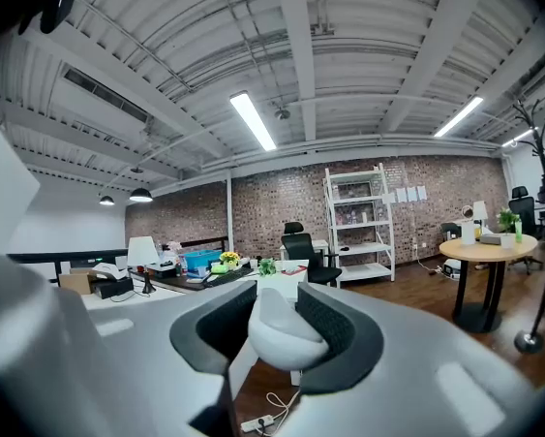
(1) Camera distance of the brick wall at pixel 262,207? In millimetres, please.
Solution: Roughly 3284mm from the viewpoint.
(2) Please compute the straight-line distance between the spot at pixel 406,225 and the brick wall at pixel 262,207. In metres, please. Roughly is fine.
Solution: My estimate is 3.17m.
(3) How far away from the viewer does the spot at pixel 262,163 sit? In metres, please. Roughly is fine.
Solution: It's 3.27m away.
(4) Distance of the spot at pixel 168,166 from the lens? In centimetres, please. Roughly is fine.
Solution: Around 354cm.
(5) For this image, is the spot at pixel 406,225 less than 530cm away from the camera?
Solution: yep
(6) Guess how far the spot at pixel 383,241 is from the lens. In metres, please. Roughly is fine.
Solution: Roughly 2.54m.
